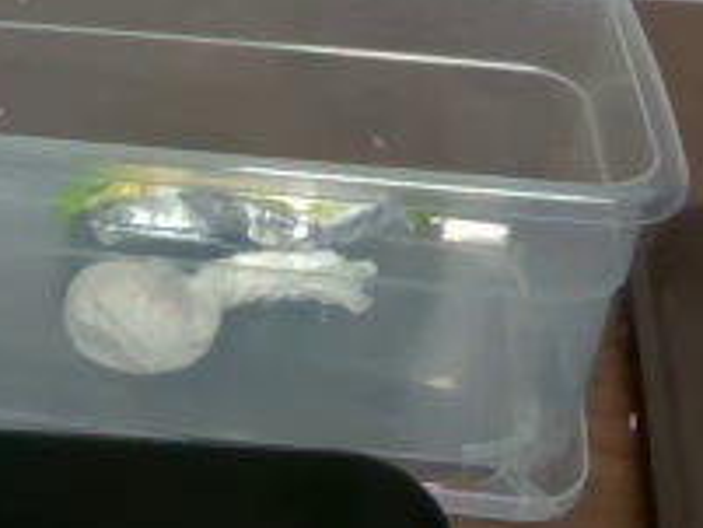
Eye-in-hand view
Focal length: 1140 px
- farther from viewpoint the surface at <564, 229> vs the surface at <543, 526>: The surface at <543, 526>.
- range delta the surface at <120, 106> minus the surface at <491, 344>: 10.6 cm.
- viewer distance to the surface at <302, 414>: 31.7 cm.
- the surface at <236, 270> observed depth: 28.5 cm.
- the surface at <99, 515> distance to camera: 28.5 cm.
